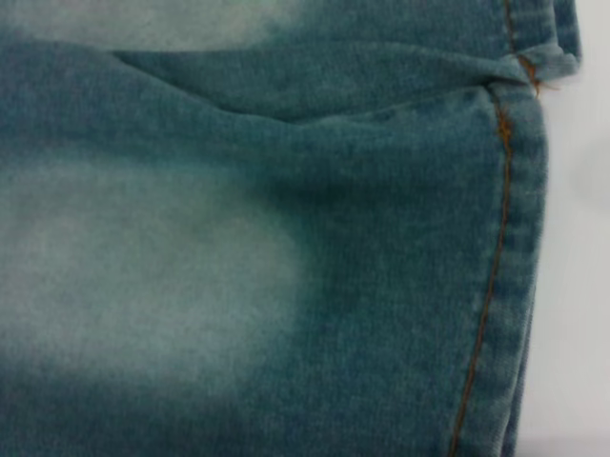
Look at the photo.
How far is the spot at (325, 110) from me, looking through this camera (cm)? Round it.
The camera is 22 centimeters from the spot at (325, 110).
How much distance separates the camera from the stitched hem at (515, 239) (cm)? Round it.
20 centimeters or so.
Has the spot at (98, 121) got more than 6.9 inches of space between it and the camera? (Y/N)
Y.
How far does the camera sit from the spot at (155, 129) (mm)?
The camera is 228 millimeters from the spot at (155, 129).
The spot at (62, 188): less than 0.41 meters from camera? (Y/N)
Y.
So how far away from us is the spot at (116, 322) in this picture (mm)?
Somewhere near 228 millimeters.
